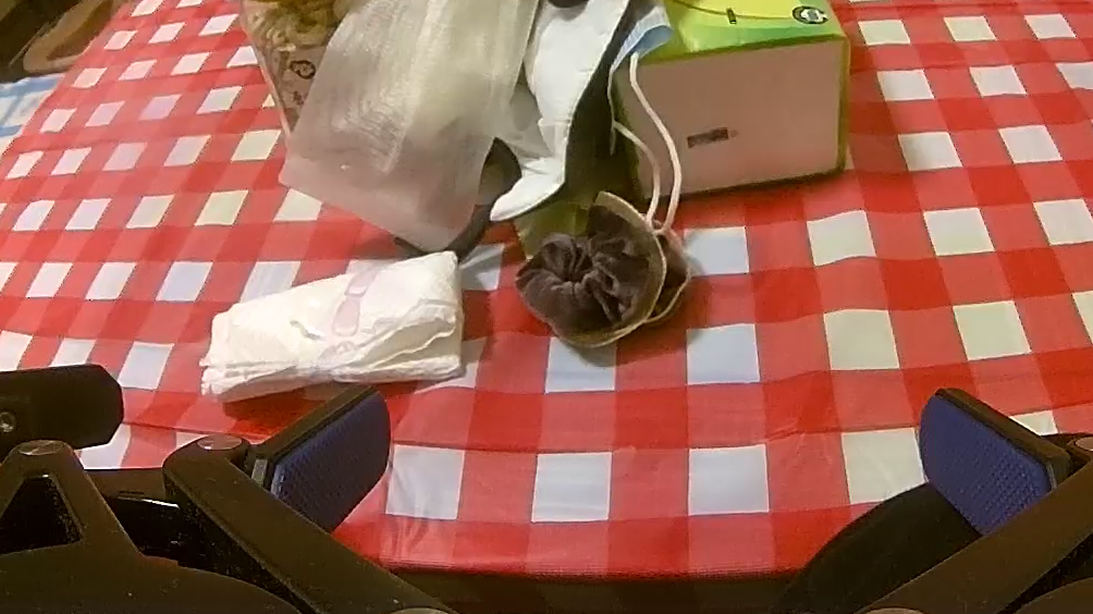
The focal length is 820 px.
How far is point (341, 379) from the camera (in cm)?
30.2
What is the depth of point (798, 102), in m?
0.343
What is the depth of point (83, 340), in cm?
34.2
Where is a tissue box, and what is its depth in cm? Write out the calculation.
Location: (745, 87)
Endpoints: (640, 66), (843, 36)
Apparent span = √((843 - 640)² + (66 - 36)²) = 205 px
Real span ≈ 8.4 cm
Depth = focal length × real span / apparent span = 820 × 8.4 / 205 = 33.6 cm
